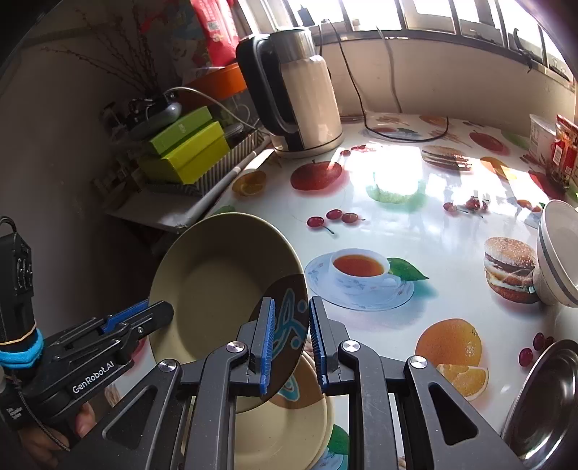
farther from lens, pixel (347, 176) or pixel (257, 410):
pixel (347, 176)
